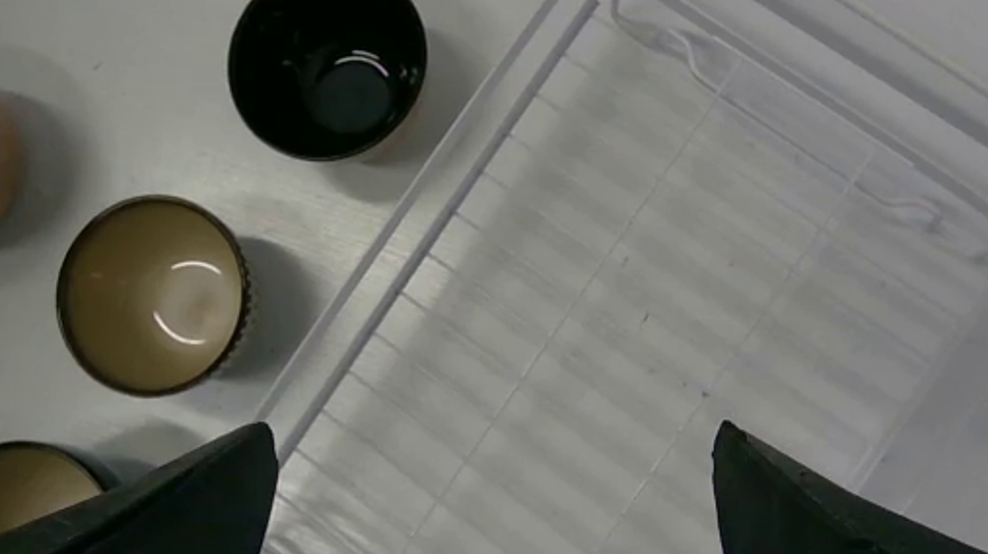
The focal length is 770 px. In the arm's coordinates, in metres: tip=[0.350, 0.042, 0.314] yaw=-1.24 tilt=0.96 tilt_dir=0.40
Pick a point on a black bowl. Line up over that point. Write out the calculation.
Black bowl: at (331, 45)
Going straight down, the gripper lands at: (568, 419)
Gap right in the image ≈ -0.139 m
Gap up in the image ≈ 0.223 m
Image right, in the arm's axes = (cos(yaw), sin(yaw)) = (cos(-1.24), sin(-1.24)) = (0.325, -0.946)
Image up, in the arm's axes = (-sin(yaw), cos(yaw)) = (0.946, 0.325)
Move = gap right × image right + gap up × image up = -0.139 × (0.325, -0.946) + 0.223 × (0.946, 0.325) = (0.166, 0.204) m
New position = tip + move = (0.350, 0.042) + (0.166, 0.204) = (0.516, 0.246) m
Length of the move = √(0.166² + 0.204²) = 0.263 m
Lined up already (within 0.02 m)? 0.263 ≥ 0.02, so no
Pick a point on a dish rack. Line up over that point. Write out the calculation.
Dish rack: at (716, 205)
Going straight down, the gripper lands at: (568, 419)
Gap right in the image ≈ 0.087 m
Gap up in the image ≈ 0.125 m
Image right, in the arm's axes = (cos(yaw), sin(yaw)) = (cos(-1.24), sin(-1.24)) = (0.325, -0.946)
Image up, in the arm's axes = (-sin(yaw), cos(yaw)) = (0.946, 0.325)
Move = gap right × image right + gap up × image up = 0.087 × (0.325, -0.946) + 0.125 × (0.946, 0.325) = (0.147, -0.042) m
New position = tip + move = (0.350, 0.042) + (0.147, -0.042) = (0.497, 0.000) m
Length of the move = √(0.147² + (-0.042)²) = 0.153 m
Lined up already (within 0.02 m)? 0.153 ≥ 0.02, so no
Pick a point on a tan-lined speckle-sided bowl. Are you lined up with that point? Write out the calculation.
Tan-lined speckle-sided bowl: at (6, 486)
Going straight down, the gripper lands at: (568, 419)
Gap right in the image ≈ -0.323 m
Gap up in the image ≈ -0.039 m
Image right, in the arm's axes = (cos(yaw), sin(yaw)) = (cos(-1.24), sin(-1.24)) = (0.325, -0.946)
Image up, in the arm's axes = (-sin(yaw), cos(yaw)) = (0.946, 0.325)
Move = gap right × image right + gap up × image up = -0.323 × (0.325, -0.946) + (-0.039) × (0.946, 0.325) = (-0.142, 0.293) m
New position = tip + move = (0.350, 0.042) + (-0.142, 0.293) = (0.208, 0.335) m
Length of the move = √((-0.142)² + 0.293²) = 0.326 m
Lined up (within 0.02 m)? 0.326 ≥ 0.02, so no
